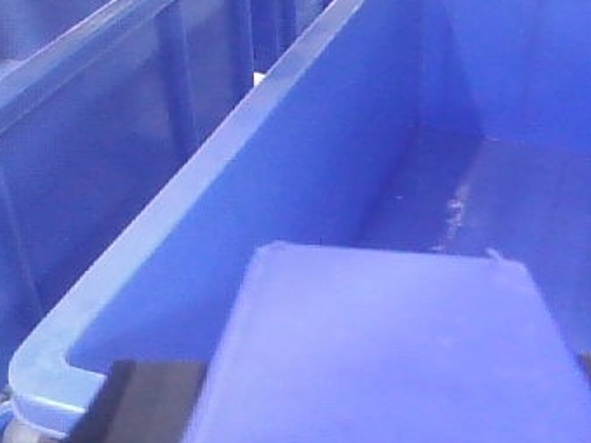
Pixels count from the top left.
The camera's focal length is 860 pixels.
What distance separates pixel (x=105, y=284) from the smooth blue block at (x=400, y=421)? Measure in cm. I'd say 26.8 centimetres.
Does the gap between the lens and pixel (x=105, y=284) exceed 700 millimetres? No.
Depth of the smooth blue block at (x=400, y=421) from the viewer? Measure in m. Depth: 0.077 metres.
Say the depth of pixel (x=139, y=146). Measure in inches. Looks like 22.6 inches.
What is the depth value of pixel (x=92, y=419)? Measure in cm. About 9.5 centimetres.
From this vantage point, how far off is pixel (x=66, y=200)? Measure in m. Its depth is about 0.513 metres.
